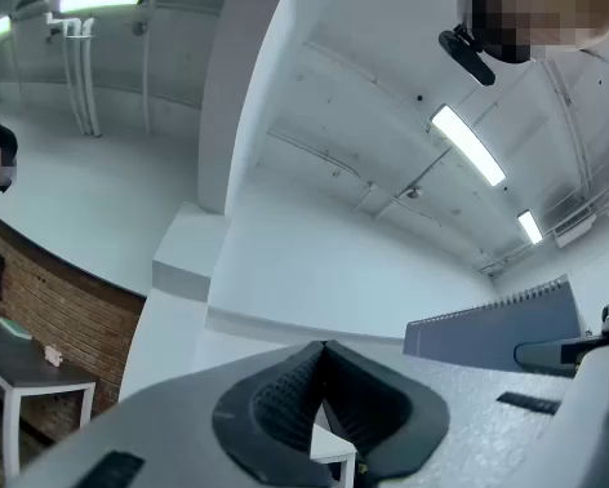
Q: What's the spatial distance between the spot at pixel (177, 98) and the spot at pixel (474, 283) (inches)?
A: 213.2 in
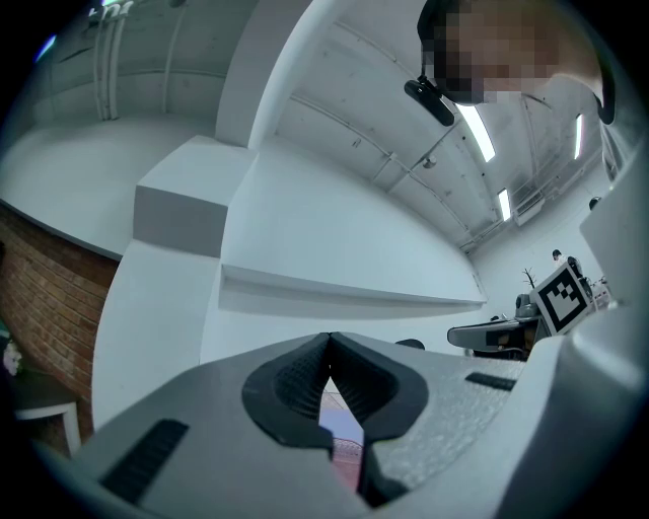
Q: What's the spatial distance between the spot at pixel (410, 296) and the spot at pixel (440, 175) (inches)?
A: 90.0 in
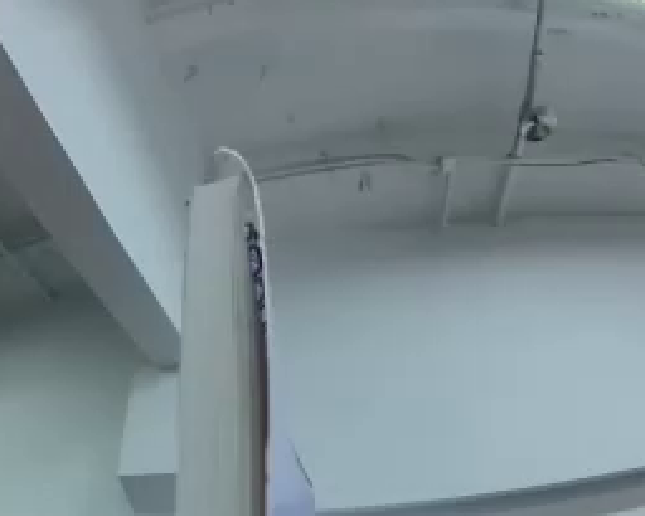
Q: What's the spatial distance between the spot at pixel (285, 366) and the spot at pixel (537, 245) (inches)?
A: 65.3 in
